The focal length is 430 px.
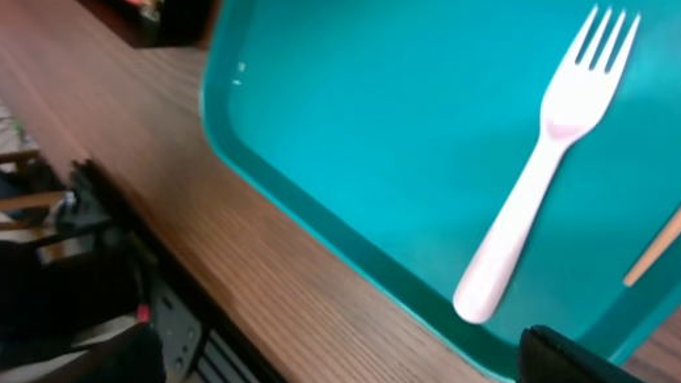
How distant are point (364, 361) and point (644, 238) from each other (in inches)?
7.08

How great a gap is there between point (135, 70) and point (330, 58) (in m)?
0.221

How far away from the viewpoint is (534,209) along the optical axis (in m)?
0.201

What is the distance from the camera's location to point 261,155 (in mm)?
307

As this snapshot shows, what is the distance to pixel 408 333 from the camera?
0.858 feet

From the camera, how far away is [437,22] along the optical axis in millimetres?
221

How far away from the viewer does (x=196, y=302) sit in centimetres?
35.8

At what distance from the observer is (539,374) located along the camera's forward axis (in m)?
0.085

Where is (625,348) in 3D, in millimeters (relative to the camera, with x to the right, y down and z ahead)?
(122, 67, 180)

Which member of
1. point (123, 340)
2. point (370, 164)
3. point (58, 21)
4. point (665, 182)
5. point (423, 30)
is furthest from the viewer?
point (58, 21)

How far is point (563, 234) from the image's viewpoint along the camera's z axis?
7.91 inches

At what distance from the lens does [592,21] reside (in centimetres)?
18.1

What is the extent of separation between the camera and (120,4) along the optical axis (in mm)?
366

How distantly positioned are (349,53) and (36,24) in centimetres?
44.2

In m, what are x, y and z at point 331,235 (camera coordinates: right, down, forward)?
(-0.006, 0.027, 0.267)

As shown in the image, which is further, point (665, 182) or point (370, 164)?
point (370, 164)

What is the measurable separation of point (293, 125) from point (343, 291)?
0.383 feet

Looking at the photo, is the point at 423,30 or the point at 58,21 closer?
the point at 423,30

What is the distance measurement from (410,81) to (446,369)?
0.168 metres

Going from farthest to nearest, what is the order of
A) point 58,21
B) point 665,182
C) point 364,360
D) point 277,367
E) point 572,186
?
1. point 58,21
2. point 277,367
3. point 364,360
4. point 572,186
5. point 665,182

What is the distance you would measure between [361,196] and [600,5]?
0.152m

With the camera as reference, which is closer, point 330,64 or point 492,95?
point 492,95

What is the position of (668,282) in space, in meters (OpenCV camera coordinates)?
(0.134, 0.037, 0.172)
